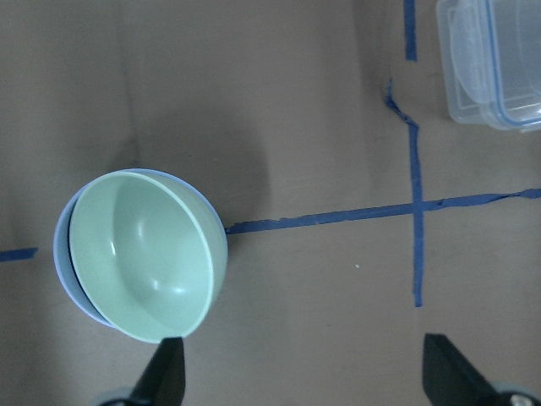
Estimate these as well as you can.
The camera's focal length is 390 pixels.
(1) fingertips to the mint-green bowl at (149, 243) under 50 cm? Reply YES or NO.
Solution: YES
